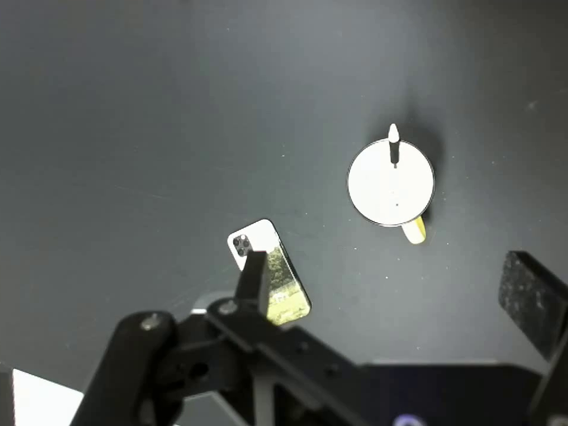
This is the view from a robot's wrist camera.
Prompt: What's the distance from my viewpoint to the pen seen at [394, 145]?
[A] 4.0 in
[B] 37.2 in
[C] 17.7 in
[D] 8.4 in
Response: [C] 17.7 in

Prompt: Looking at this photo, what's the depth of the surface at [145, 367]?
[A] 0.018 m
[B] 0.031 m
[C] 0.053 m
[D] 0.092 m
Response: [D] 0.092 m

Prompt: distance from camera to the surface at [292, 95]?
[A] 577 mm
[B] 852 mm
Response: [A] 577 mm

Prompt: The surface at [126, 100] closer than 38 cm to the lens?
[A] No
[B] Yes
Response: [A] No

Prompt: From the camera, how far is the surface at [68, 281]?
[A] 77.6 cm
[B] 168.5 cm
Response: [A] 77.6 cm

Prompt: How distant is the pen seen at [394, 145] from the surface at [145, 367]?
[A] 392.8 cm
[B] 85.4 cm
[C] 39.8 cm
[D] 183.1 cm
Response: [C] 39.8 cm

